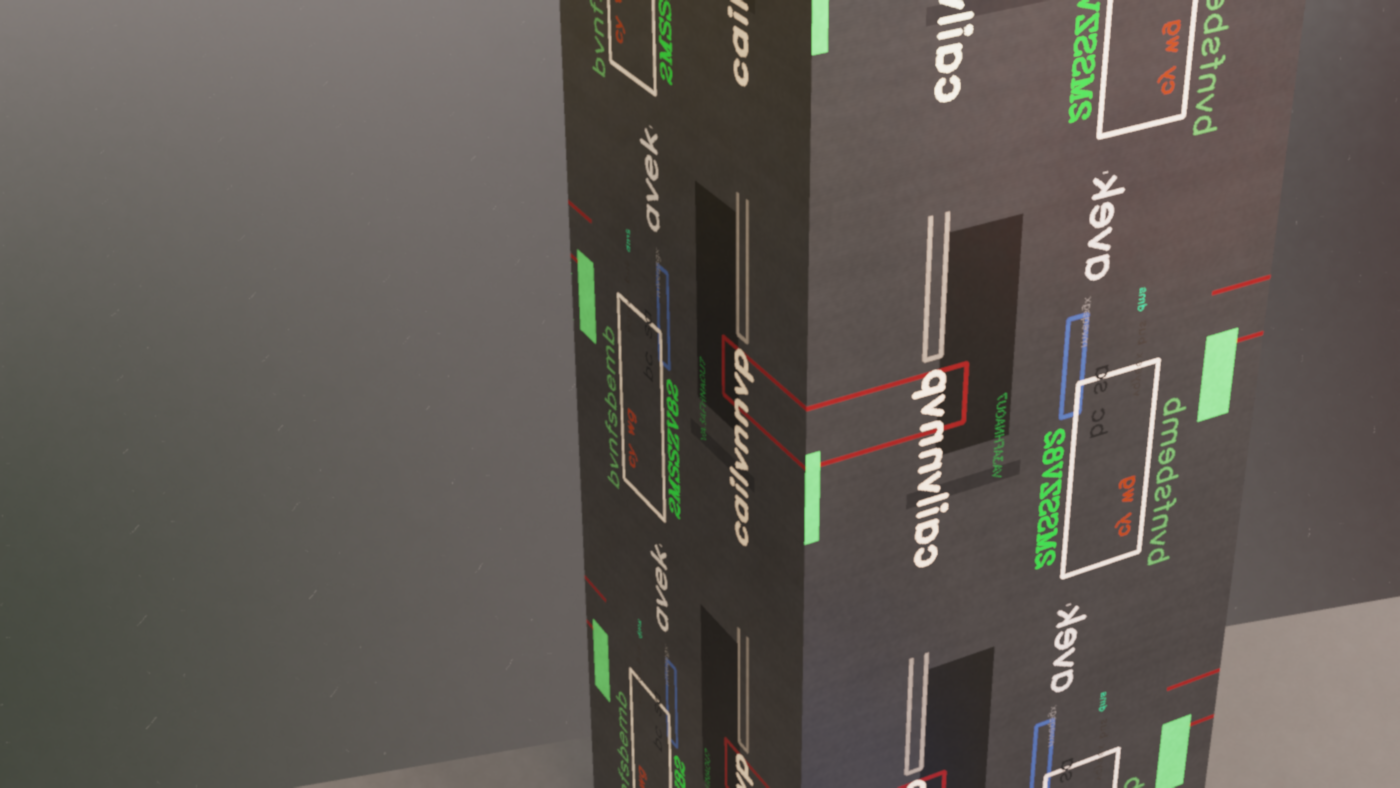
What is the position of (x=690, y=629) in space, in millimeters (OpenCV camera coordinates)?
(-1, 34, 333)

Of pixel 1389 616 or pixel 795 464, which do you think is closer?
pixel 795 464

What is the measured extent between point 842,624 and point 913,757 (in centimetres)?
3.0

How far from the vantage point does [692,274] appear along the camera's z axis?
302 mm

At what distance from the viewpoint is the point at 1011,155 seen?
27.9 centimetres

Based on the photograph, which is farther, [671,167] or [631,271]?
[631,271]

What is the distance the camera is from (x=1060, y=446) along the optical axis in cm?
30.6

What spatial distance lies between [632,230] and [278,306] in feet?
7.463

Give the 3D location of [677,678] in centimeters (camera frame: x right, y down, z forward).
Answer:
(-0.3, 4.3, 34.2)

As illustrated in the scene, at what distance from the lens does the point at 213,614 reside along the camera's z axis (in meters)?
2.031

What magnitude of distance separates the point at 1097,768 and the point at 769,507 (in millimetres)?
78

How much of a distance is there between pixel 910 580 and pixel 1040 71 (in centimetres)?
7.1

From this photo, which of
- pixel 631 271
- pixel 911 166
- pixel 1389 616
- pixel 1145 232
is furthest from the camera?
pixel 1389 616

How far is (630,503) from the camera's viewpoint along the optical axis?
34.2 cm

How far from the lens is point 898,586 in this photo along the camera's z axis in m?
0.303

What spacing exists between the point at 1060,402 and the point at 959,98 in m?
0.051

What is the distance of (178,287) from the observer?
101.77 inches

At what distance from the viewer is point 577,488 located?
7.239 feet

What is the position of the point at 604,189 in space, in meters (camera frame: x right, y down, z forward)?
(-0.013, -0.029, 0.321)

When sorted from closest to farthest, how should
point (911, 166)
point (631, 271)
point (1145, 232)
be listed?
point (911, 166) < point (1145, 232) < point (631, 271)

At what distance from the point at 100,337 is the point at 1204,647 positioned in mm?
2266

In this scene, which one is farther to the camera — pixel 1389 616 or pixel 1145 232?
pixel 1389 616

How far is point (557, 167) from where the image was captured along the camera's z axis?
9.381 ft
